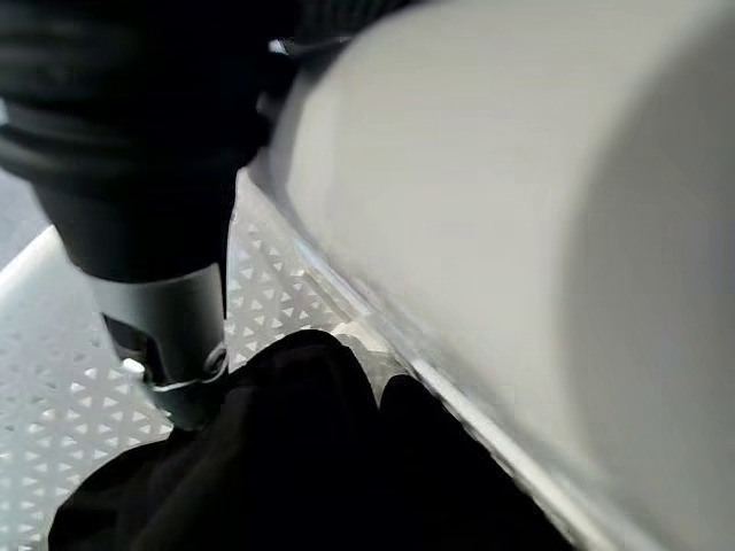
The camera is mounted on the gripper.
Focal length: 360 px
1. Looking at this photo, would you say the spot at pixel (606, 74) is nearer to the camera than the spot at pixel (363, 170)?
Yep.
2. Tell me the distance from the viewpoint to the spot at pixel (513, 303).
I'd estimate 6.1 cm.
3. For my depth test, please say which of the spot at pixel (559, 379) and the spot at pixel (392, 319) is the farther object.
The spot at pixel (392, 319) is the farther one.
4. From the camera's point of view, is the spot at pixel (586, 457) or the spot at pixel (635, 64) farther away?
The spot at pixel (586, 457) is further.
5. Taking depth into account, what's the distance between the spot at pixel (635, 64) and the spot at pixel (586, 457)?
I get 6.3 cm.
